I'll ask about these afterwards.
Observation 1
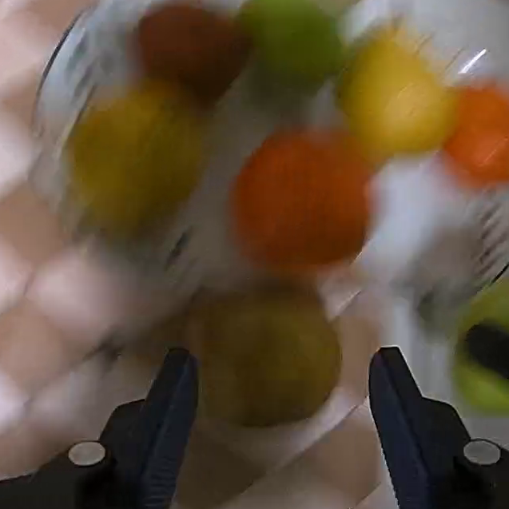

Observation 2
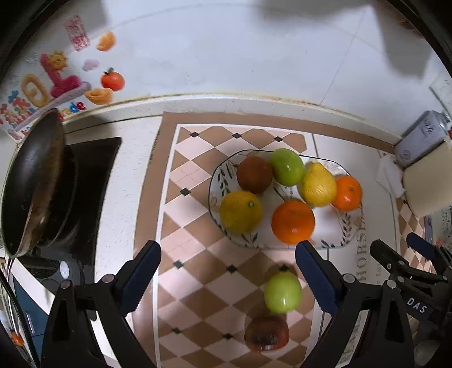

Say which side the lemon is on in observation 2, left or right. Right
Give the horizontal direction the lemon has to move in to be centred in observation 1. Right
